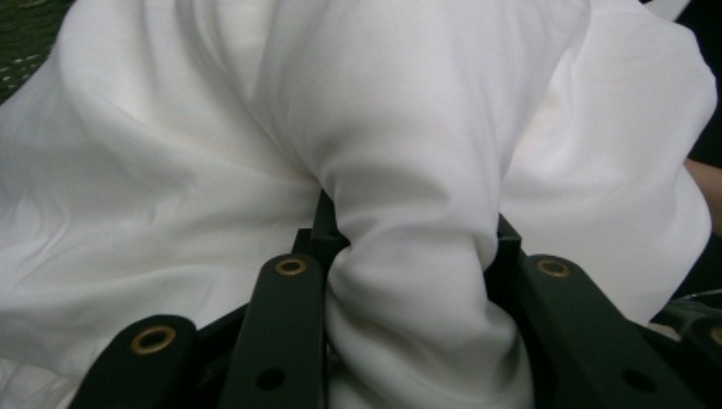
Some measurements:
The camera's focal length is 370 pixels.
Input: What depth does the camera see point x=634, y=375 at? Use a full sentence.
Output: Point x=634, y=375 appears at a camera distance of 5.2cm.
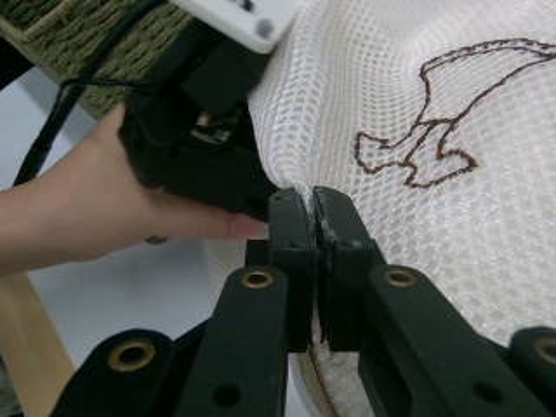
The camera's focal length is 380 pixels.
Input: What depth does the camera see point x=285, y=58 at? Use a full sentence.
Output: Point x=285, y=58 appears at a camera distance of 14.8cm.
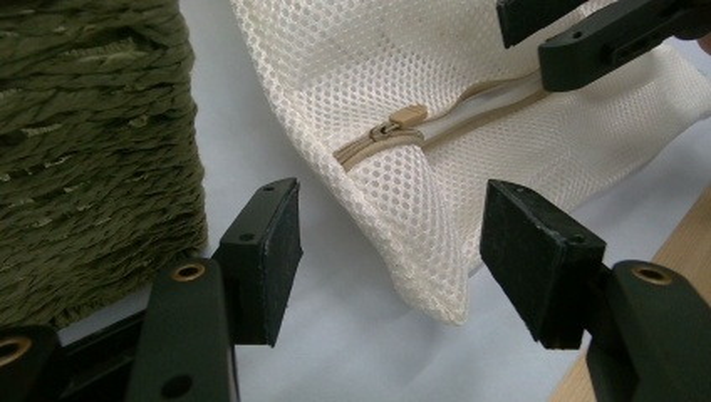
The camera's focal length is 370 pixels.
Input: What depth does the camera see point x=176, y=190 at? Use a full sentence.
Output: Point x=176, y=190 appears at a camera distance of 10.1cm.
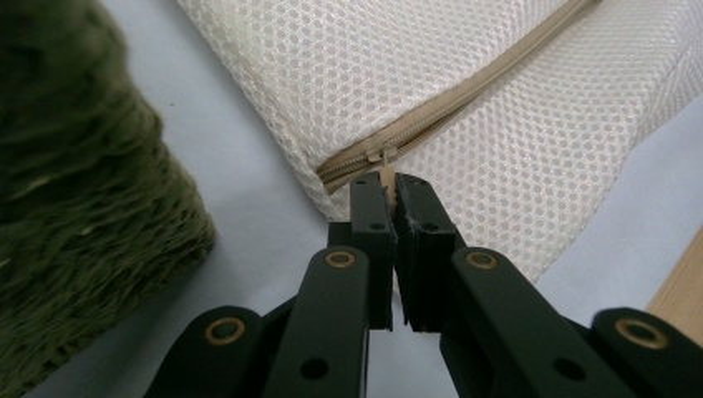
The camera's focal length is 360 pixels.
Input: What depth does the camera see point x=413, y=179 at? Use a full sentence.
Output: Point x=413, y=179 appears at a camera distance of 10.5cm.
